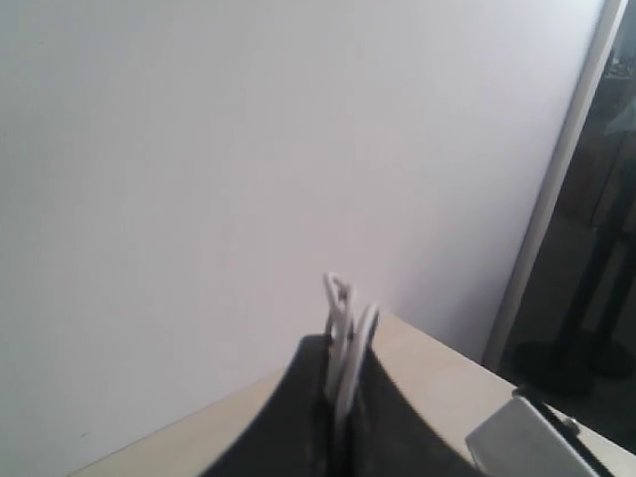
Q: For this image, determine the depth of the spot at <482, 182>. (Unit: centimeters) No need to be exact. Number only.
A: 103
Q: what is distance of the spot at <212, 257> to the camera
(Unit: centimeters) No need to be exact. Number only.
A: 60
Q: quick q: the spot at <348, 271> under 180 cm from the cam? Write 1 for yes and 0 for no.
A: 1
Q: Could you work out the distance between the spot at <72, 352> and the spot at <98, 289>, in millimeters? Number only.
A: 62
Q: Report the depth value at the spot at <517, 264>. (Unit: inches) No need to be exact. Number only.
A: 54
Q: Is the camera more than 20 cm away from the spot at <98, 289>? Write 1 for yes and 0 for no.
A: 1
